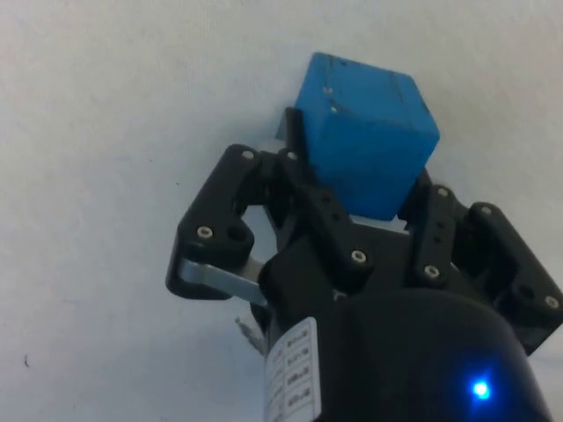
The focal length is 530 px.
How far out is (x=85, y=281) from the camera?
1.068 ft

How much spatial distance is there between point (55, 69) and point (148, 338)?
203 mm

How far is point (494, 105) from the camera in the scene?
0.873 feet

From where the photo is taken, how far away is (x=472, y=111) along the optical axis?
0.267 metres

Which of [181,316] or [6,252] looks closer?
[6,252]

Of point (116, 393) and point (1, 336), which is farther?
point (116, 393)

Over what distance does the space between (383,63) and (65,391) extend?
33.4 centimetres

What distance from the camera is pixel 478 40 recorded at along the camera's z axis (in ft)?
0.790

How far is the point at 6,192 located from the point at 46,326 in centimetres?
11.5

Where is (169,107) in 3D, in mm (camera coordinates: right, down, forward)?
(-53, -52, 249)

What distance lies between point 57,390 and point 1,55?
273 mm

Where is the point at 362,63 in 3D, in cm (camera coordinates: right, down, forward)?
(3.5, -6.9, 23.6)

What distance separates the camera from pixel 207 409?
448mm

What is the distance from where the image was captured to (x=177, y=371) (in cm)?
40.4

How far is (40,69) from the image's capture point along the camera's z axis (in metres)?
0.231

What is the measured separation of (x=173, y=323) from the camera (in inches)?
14.29

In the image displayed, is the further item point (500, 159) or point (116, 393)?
point (116, 393)
